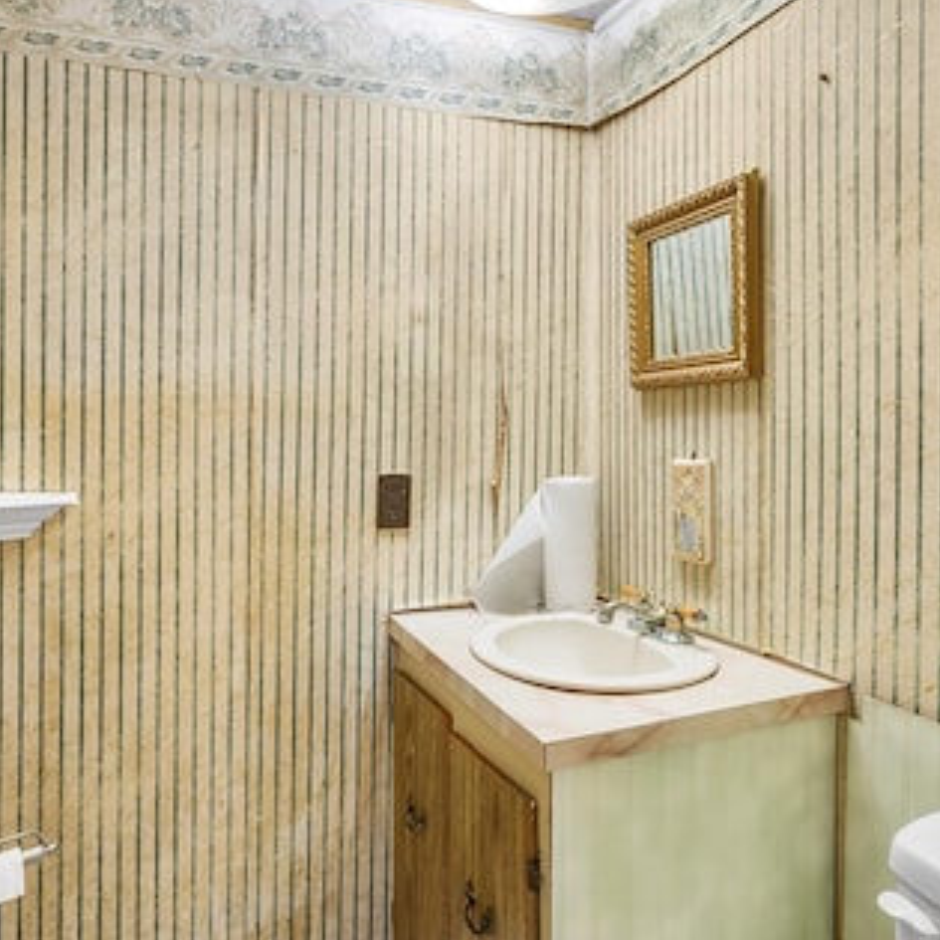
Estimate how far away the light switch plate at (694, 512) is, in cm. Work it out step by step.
Opposite edges: (692, 457), (691, 564)
Real size ≈ 22.5 cm
Size in pixels = √((692 − 691)² + (564 − 457)²) = 107 px
Focal length ≈ 790 px
Depth = focal length × real size ÷ size in pixels = 790 × 22.5 ÷ 107 = 166.1 cm
